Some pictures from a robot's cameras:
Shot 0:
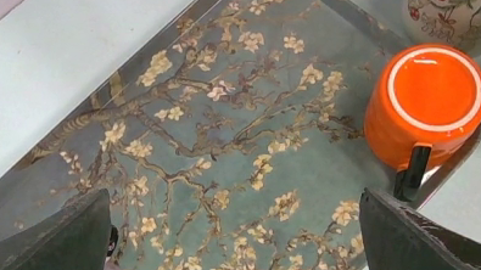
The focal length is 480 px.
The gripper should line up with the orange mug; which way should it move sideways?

right

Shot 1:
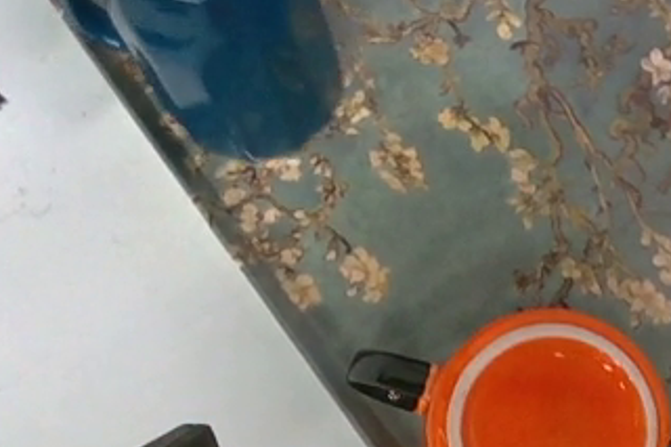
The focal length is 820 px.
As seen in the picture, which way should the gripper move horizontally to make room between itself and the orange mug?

left

